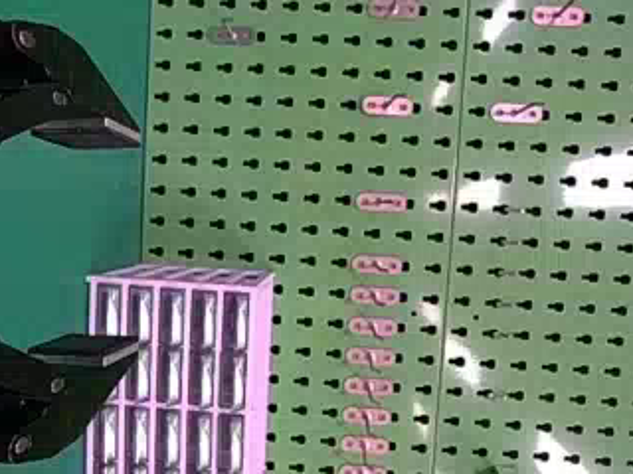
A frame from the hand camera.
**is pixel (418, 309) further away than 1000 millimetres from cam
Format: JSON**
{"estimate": false}

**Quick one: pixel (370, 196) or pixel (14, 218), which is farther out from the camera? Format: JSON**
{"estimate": "pixel (370, 196)"}

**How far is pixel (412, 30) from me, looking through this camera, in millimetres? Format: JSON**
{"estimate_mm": 657}

